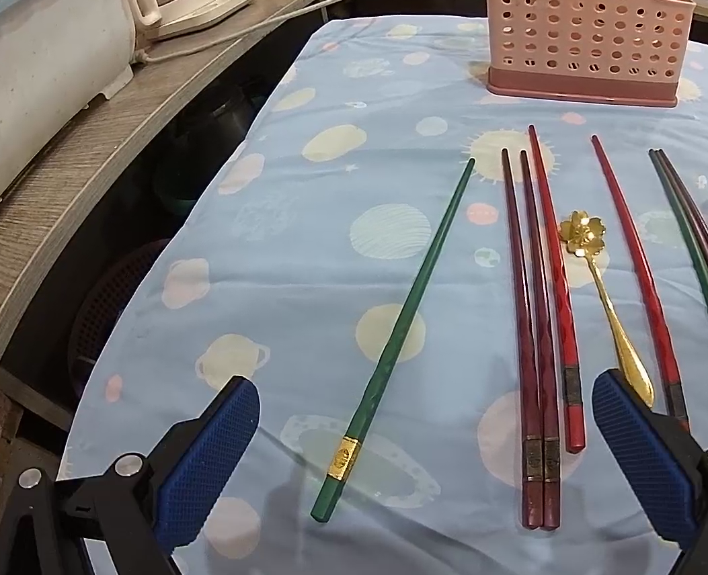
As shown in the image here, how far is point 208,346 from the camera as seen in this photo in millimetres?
229

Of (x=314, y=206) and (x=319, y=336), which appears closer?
(x=319, y=336)

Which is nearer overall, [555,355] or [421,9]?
[555,355]

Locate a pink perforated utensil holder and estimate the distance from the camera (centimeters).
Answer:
[585, 23], 24.2 centimeters

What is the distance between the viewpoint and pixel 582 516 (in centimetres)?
13.1

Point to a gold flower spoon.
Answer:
(623,347)

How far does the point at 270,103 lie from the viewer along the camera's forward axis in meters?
0.40

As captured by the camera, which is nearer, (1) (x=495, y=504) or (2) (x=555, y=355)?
(1) (x=495, y=504)

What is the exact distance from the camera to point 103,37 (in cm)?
32.9

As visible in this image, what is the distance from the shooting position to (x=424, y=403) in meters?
0.18

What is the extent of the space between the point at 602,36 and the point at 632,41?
1.11 inches

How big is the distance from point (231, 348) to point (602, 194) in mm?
247

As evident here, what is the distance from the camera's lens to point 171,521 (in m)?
0.07

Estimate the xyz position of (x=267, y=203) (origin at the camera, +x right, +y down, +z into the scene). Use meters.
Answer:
(-0.064, -0.060, 0.294)

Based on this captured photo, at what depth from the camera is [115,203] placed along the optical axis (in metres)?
0.63

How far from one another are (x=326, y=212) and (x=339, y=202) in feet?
0.04

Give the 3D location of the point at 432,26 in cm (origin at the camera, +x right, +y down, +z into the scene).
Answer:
(9.1, -33.7, 45.1)

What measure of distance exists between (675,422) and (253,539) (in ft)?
0.56

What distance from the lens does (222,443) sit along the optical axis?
97 millimetres
